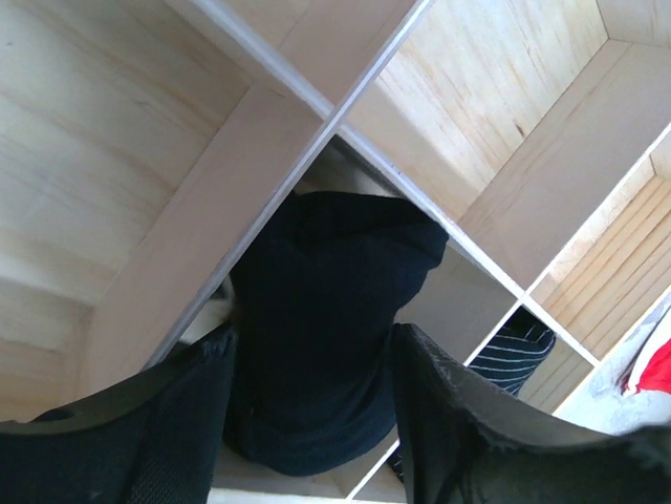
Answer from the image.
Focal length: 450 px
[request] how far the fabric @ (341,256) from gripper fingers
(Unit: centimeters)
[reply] 3.8
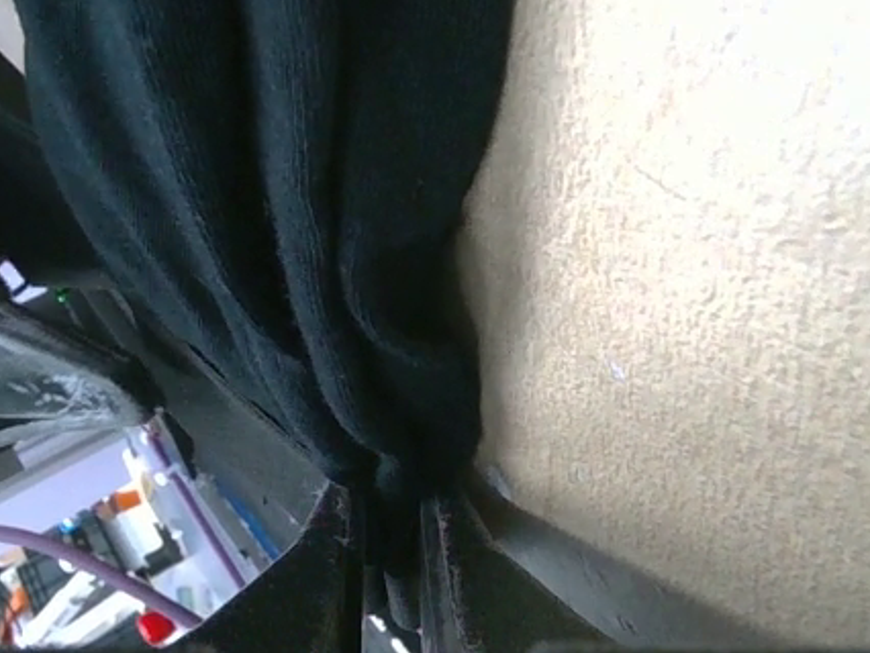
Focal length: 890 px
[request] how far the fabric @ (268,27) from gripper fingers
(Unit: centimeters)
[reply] 8.3
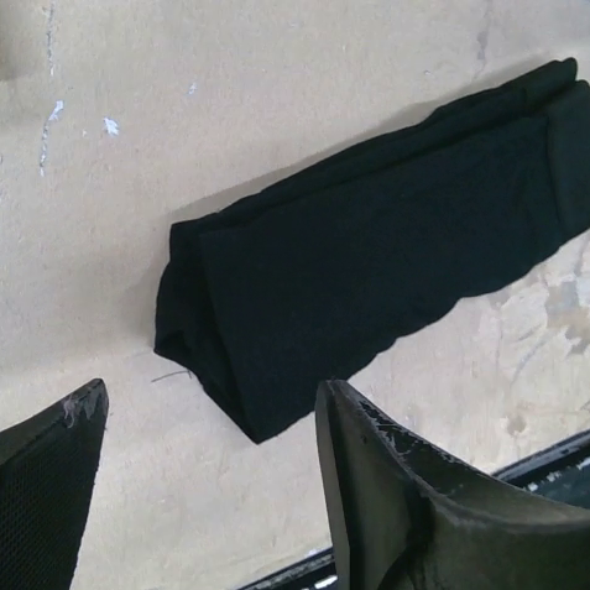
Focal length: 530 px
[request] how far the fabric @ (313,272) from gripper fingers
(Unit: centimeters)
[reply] 10.1
